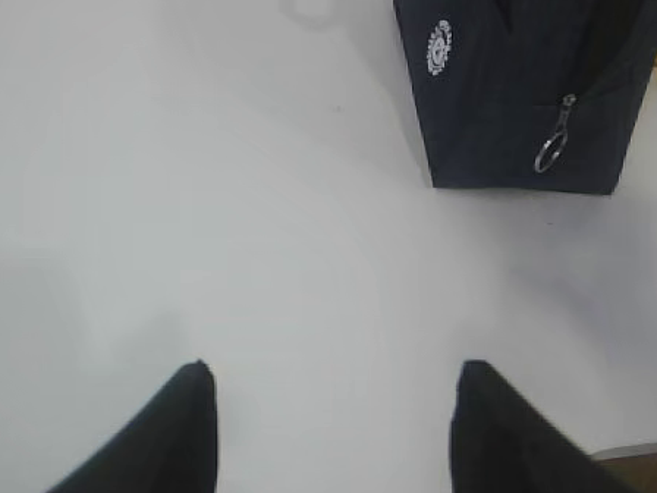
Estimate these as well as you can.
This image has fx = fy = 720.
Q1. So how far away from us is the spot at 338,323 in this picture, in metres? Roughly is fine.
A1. 0.41 m

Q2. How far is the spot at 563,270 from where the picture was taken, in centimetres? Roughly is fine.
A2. 44 cm

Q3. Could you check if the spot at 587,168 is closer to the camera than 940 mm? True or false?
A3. true

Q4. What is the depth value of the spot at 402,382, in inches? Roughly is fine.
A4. 15 in

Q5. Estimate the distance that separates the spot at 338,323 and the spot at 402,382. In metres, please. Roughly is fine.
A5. 0.05 m

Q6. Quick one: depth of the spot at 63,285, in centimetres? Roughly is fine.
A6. 42 cm

